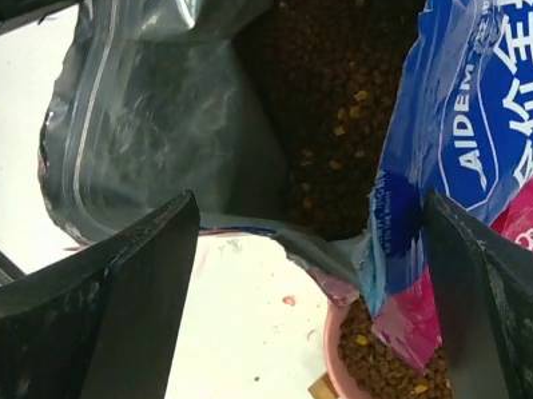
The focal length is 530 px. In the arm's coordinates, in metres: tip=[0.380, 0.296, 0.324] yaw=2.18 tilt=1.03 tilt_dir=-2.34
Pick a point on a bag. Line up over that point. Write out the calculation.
Bag: pixel (516, 123)
Where the gripper would land: (439, 204)
Error right in the picture ≈ 0.057 m
Error up in the picture ≈ 0.026 m
Picture right, in the arm's axes = (cos(yaw), sin(yaw)) = (cos(2.18), sin(2.18)) = (-0.572, 0.820)
Picture up, in the arm's axes = (-sin(yaw), cos(yaw)) = (-0.820, -0.572)
Move = error right · picture right + error up · picture up = 0.057 · (-0.572, 0.820) + 0.026 · (-0.820, -0.572) = (-0.054, 0.032) m
New position = tip + move = (0.380, 0.296) + (-0.054, 0.032) = (0.326, 0.328) m
Length of the move = √((-0.054)² + 0.032²) = 0.063 m
Already lined up (within 0.02 m)? 0.063 ≥ 0.02, so no
